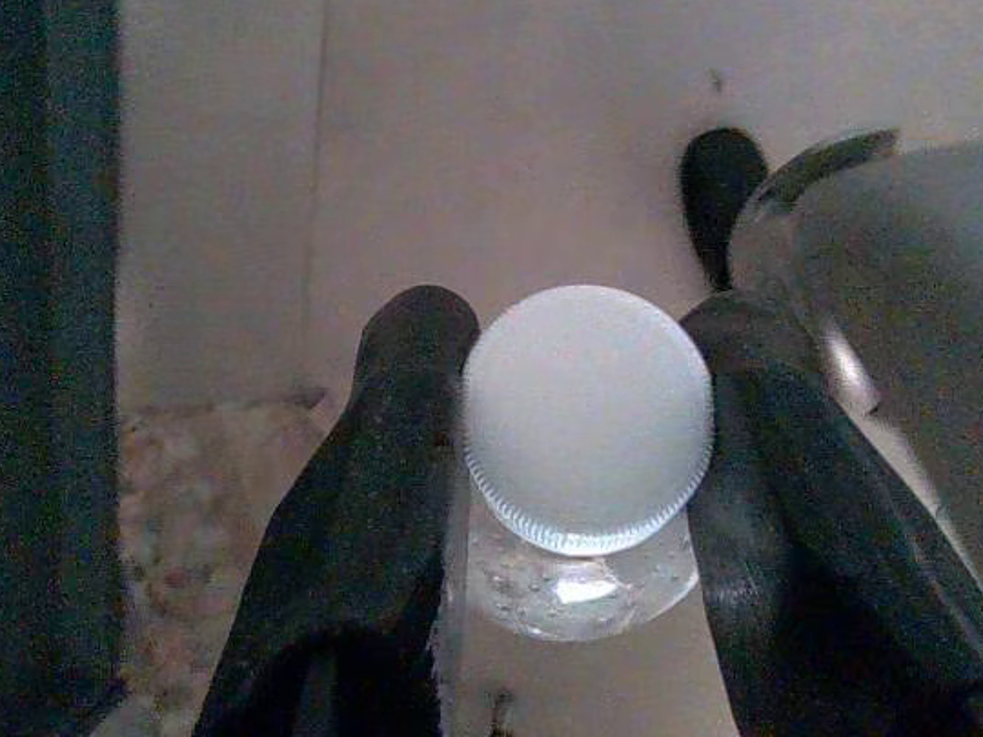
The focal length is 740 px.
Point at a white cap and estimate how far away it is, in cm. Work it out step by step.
Position in the image: (588, 386)
Edge pixels: (587, 286), (587, 554)
Size in the image = 554 − 286 = 268 px
Real size ≈ 3.0 cm
Depth = focal length × real size ÷ size in the image = 740 × 3.0 ÷ 268 = 8.3 cm
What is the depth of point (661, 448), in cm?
8.0
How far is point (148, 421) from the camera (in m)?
0.652
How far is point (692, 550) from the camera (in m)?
0.090
